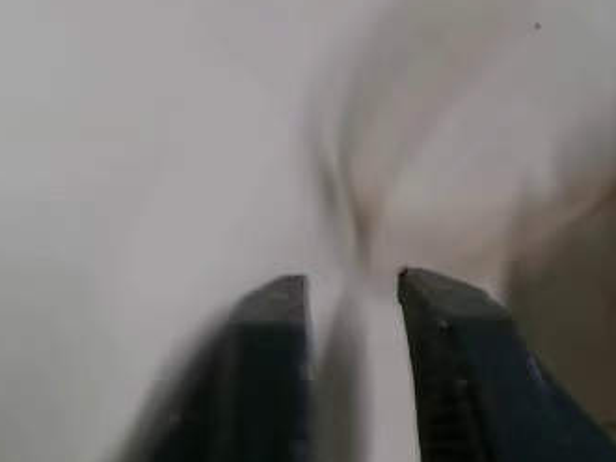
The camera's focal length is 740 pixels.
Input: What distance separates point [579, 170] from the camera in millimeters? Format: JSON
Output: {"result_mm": 162}
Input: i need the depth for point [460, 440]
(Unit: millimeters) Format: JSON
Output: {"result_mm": 69}
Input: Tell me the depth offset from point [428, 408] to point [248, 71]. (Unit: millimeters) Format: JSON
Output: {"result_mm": 29}
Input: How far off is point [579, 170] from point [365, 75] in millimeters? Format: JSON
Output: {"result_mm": 65}
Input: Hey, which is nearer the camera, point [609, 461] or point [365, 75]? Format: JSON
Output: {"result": "point [609, 461]"}
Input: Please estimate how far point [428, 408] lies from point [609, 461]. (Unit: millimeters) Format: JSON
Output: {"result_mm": 20}
